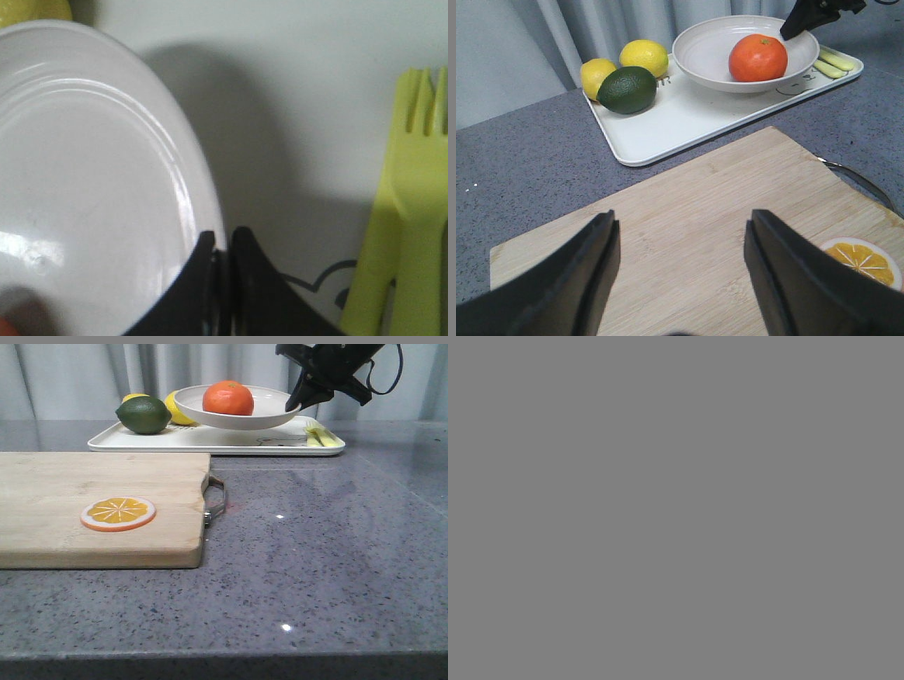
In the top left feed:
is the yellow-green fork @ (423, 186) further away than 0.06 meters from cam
Yep.
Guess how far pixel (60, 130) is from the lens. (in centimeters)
16.6 centimeters.
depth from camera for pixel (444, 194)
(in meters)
0.132 meters.
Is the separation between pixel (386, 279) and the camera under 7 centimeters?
Nope.
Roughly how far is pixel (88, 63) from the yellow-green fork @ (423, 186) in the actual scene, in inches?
5.4 inches.
